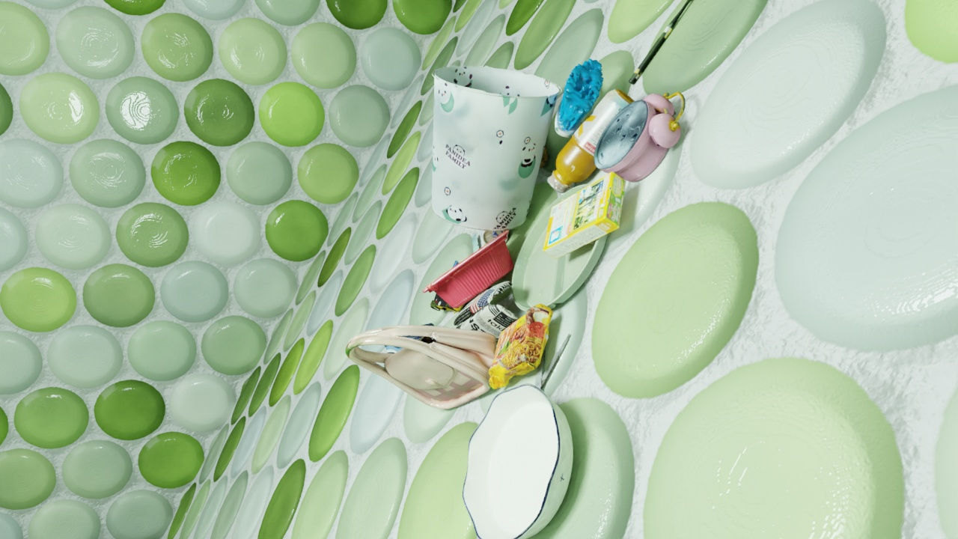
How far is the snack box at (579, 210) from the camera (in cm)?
102.9
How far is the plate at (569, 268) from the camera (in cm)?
110.6
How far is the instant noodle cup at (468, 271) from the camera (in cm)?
123.5
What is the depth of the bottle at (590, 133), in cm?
113.8
